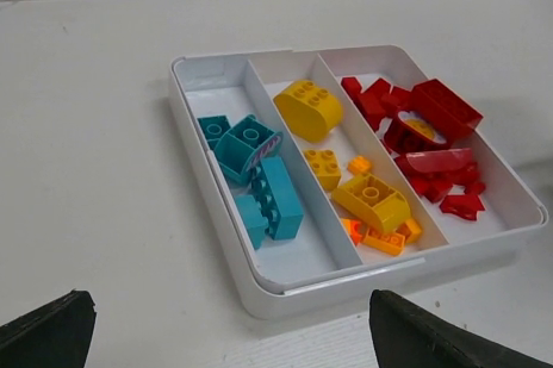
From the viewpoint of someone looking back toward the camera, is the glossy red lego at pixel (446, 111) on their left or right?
Left
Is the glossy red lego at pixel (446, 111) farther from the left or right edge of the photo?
Left
